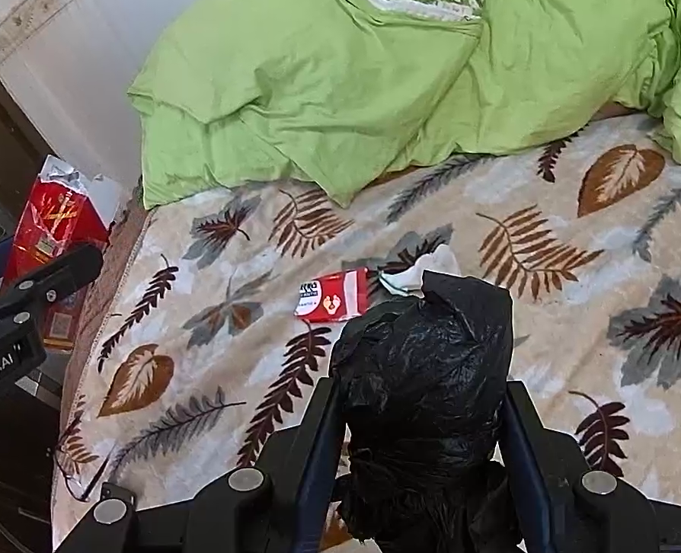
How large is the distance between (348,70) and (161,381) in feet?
1.752

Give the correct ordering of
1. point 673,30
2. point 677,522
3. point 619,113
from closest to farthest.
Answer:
point 677,522, point 673,30, point 619,113

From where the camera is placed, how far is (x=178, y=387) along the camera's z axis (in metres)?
0.638

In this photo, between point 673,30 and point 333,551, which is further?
point 673,30

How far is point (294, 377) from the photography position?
581mm

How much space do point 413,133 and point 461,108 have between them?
0.086 metres

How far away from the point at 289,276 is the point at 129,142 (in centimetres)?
84.1

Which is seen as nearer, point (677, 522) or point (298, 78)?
point (677, 522)

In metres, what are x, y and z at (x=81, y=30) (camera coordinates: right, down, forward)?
(-0.669, -0.587, 0.911)

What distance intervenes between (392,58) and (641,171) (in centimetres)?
40.6

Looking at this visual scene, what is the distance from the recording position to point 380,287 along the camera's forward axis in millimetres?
615

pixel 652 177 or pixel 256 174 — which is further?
pixel 256 174

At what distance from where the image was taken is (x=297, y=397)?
1.846ft

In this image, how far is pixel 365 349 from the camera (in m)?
0.115

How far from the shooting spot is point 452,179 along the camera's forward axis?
687 millimetres

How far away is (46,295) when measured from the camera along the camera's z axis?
172 millimetres

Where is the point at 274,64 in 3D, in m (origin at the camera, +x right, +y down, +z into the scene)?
(-0.109, -0.318, 0.656)

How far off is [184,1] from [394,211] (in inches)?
27.32

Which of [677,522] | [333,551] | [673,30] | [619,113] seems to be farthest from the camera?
[619,113]

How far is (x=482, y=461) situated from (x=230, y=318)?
1.992ft

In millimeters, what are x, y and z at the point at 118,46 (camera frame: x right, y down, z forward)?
(-567, -546, 957)

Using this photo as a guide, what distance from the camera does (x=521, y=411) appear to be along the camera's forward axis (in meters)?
0.097

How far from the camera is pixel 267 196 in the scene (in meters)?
0.798
